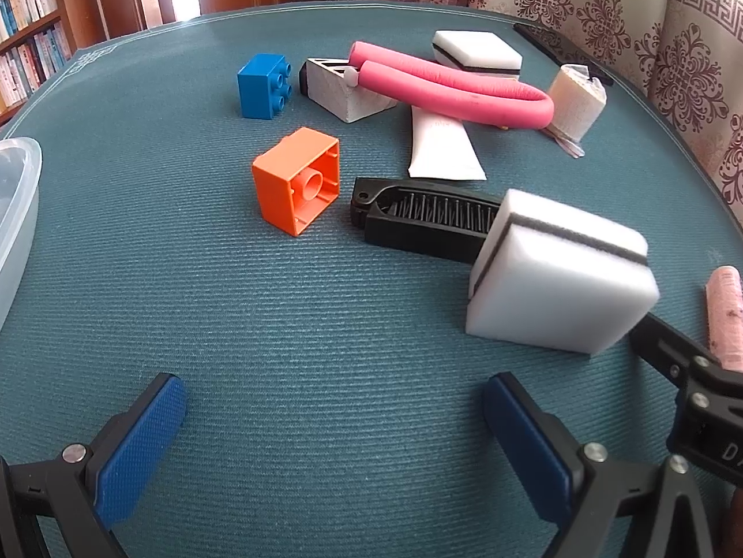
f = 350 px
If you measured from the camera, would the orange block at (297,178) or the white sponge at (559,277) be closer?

Going with the white sponge.

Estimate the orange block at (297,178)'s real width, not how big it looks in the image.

My estimate is 4.2 cm.

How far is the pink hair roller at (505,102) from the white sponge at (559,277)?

roughly 11.2 cm

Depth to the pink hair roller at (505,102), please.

About 14.8 cm from the camera.

